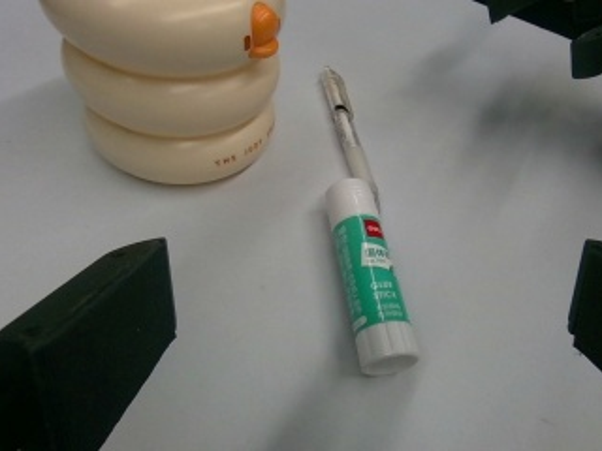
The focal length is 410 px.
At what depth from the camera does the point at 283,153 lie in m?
0.259

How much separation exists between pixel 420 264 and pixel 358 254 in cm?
5.1

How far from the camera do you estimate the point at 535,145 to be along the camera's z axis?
301 mm

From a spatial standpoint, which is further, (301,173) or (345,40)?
(345,40)

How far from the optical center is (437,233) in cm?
23.5

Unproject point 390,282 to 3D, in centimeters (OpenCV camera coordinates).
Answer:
(4.0, 2.6, 18.0)

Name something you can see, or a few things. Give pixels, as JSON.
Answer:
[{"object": "clear pen", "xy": [345, 132]}]

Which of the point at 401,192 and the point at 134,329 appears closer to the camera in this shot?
the point at 134,329

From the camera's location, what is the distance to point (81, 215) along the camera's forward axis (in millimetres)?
213

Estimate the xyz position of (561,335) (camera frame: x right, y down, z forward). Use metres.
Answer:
(0.137, 0.058, 0.203)

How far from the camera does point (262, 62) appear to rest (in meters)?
0.199

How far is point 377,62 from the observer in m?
0.342

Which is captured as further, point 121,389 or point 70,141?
point 70,141

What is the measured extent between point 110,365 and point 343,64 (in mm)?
312

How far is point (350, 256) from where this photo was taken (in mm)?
190

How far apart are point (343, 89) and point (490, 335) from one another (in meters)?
0.194

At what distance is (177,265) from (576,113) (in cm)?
35.1

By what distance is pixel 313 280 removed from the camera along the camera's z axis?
20.6 centimetres
